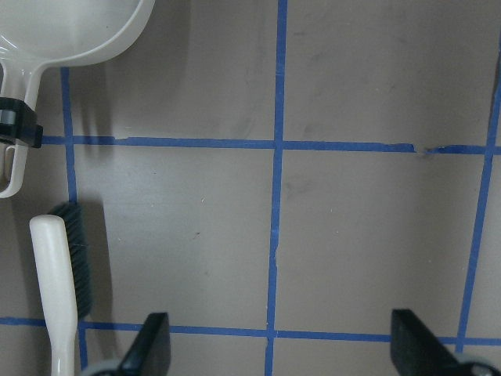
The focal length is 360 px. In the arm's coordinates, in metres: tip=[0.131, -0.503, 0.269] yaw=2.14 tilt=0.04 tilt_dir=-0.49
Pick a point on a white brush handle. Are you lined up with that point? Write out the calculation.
White brush handle: at (49, 239)
Where the gripper would land: (271, 208)
Gap right in the image ≈ -0.241 m
Gap up in the image ≈ -0.019 m
Image right, in the arm's axes = (cos(yaw), sin(yaw)) = (cos(2.14), sin(2.14)) = (-0.539, 0.842)
Image up, in the arm's axes = (-sin(yaw), cos(yaw)) = (-0.842, -0.539)
Move = gap right * image right + gap up * image up = -0.241 * (-0.539, 0.842) + (-0.019) * (-0.842, -0.539) = (0.146, -0.193) m
Target = tip + move = (0.131, -0.503) + (0.146, -0.193) = (0.277, -0.696) m
Length of the move = sqrt(0.146^2 + (-0.193)^2) = 0.242 m
Lined up (within 0.02 m)? 0.242 >= 0.02, so no
